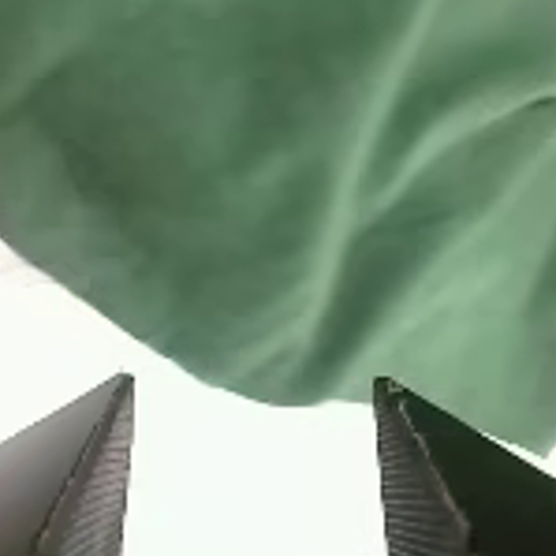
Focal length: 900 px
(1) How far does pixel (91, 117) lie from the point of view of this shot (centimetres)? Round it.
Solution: 15 cm.
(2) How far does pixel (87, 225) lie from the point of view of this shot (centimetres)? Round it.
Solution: 16 cm.
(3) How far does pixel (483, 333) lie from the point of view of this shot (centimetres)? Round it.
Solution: 30 cm.
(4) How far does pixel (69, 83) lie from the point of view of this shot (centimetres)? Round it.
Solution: 14 cm.
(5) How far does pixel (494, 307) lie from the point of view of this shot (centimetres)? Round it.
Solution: 29 cm.
